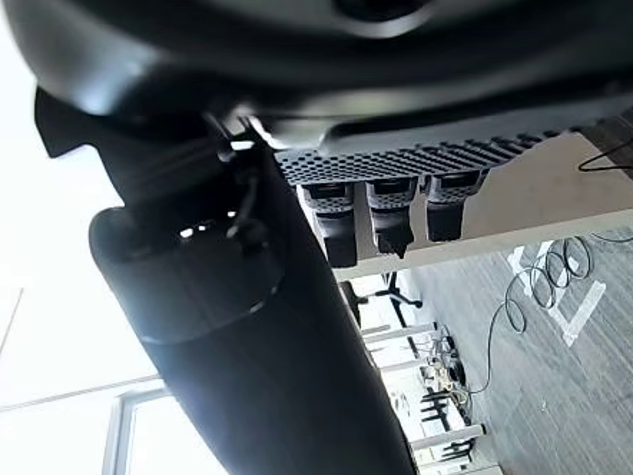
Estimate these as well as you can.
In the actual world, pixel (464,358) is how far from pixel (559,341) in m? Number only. 0.82
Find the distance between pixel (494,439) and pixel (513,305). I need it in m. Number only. 0.75
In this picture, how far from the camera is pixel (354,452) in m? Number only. 0.07
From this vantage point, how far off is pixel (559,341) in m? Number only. 1.25
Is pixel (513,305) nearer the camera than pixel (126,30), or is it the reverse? pixel (126,30)
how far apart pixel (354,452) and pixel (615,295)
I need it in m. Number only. 1.19
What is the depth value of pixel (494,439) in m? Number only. 1.81
